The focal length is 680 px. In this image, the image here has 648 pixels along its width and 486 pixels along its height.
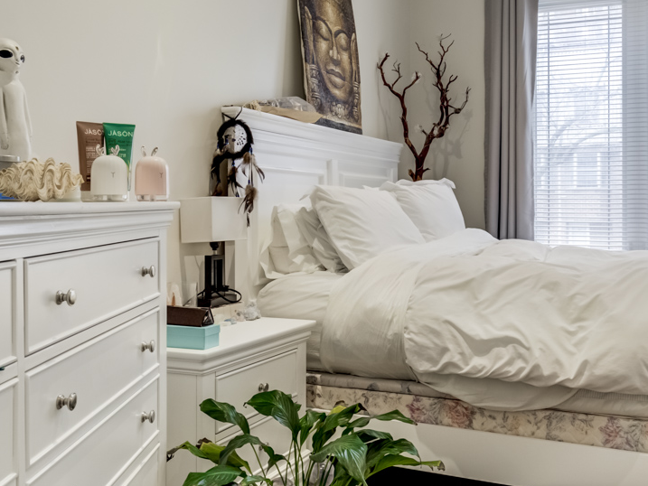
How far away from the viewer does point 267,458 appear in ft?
6.86

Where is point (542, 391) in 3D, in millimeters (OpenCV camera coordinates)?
(634, 424, 1946)

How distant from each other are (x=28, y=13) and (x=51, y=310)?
3.09 ft

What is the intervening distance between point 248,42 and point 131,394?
1.71 m

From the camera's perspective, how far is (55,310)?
3.89 ft

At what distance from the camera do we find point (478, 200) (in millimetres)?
4396

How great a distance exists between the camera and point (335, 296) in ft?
7.60

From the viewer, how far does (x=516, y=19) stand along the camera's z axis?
4.12 metres

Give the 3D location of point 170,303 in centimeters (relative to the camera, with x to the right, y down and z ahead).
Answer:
(-47, 18, 228)

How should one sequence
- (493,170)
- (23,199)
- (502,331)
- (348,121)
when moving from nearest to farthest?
(23,199)
(502,331)
(348,121)
(493,170)

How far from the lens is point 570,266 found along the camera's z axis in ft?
7.19

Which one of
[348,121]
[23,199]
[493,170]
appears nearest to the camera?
[23,199]

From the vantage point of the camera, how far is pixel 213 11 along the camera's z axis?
2.53 metres

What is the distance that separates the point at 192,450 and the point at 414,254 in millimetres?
1178

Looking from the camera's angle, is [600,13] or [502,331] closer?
[502,331]

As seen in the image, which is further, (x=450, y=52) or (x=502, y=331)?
(x=450, y=52)

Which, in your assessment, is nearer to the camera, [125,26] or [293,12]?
[125,26]

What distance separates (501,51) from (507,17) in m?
0.23

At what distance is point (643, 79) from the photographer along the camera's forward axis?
3902mm

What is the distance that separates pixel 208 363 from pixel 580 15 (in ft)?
11.2

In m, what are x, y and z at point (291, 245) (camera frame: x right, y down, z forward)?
(-0.11, 0.00, 2.66)

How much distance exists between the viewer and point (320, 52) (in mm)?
3239

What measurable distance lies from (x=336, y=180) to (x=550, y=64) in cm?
183
